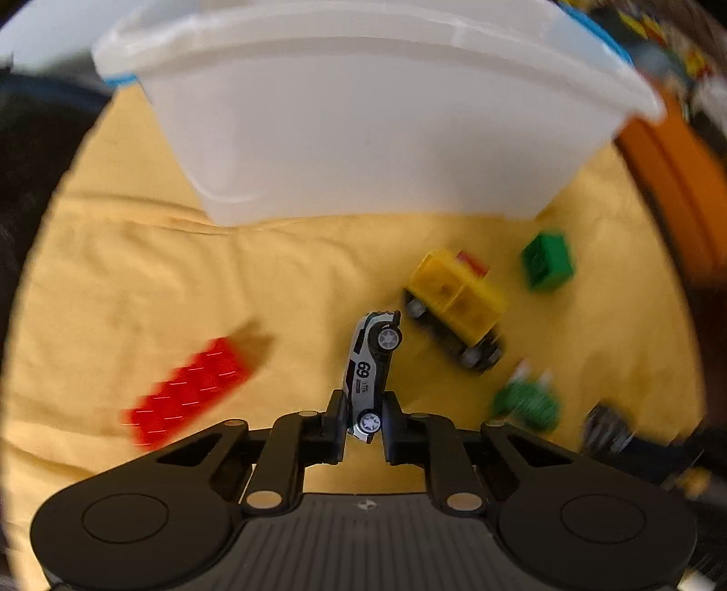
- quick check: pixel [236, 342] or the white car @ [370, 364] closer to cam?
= white car @ [370, 364]
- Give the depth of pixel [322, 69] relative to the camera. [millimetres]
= 100
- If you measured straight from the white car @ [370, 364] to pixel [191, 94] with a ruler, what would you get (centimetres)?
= 13.3
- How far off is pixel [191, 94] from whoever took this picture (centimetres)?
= 9.9
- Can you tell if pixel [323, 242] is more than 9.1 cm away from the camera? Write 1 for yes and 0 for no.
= 1
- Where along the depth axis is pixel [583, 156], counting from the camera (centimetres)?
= 15.4
